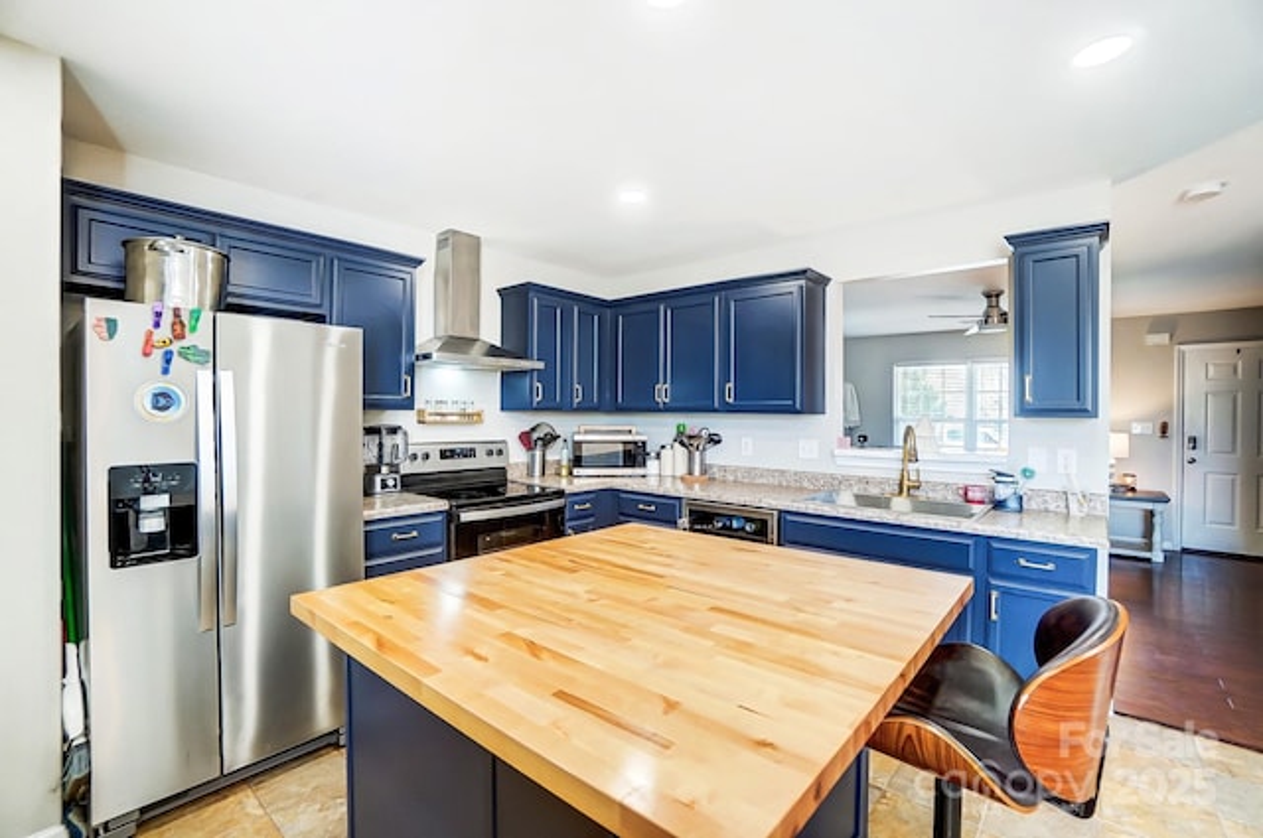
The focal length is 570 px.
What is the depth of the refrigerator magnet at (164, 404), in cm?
195.4
